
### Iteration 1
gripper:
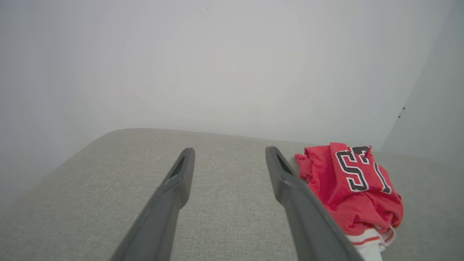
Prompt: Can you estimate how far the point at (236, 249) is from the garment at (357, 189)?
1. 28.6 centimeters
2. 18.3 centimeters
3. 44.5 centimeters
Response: 2.


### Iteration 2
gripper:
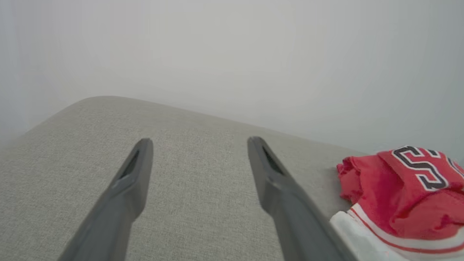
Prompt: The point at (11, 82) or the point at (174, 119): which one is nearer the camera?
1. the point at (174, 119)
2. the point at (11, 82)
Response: 1.

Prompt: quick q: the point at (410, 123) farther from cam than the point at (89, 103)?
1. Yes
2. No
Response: 1.

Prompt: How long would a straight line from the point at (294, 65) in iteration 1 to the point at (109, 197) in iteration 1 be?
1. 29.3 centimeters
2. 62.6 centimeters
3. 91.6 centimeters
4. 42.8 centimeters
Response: 2.


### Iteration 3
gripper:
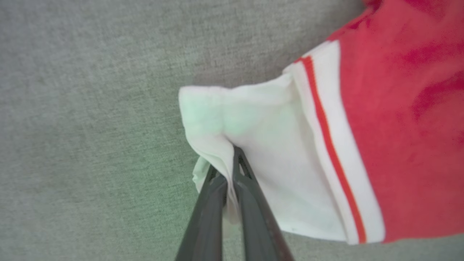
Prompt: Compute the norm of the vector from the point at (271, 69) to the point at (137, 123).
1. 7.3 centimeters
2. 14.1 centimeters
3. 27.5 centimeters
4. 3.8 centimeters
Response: 1.

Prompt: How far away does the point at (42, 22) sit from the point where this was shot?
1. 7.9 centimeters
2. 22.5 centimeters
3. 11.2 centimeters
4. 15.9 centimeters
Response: 1.

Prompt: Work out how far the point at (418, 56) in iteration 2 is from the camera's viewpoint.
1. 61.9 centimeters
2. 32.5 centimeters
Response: 1.

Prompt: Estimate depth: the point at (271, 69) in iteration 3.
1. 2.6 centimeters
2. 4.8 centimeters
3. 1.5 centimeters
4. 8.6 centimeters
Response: 4.

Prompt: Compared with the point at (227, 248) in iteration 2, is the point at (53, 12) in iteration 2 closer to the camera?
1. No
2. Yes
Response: 1.

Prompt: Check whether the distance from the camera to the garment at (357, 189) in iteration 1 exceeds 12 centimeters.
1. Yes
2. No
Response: 1.

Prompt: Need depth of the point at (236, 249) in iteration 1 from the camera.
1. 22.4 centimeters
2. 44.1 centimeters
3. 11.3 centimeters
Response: 1.

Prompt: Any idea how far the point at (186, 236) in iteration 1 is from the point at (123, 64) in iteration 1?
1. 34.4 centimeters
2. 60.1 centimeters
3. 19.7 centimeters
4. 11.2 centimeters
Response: 2.

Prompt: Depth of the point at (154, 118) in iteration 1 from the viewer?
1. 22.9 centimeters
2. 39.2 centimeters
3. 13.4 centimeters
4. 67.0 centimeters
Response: 4.

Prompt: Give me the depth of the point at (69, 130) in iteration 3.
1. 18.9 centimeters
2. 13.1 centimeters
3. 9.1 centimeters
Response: 3.

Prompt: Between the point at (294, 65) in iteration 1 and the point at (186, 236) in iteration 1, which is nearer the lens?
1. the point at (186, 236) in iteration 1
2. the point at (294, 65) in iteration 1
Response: 1.

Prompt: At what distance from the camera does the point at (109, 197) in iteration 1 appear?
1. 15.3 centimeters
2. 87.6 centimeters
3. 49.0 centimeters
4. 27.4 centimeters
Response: 4.

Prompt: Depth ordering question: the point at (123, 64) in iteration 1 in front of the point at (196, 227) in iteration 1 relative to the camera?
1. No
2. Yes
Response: 1.

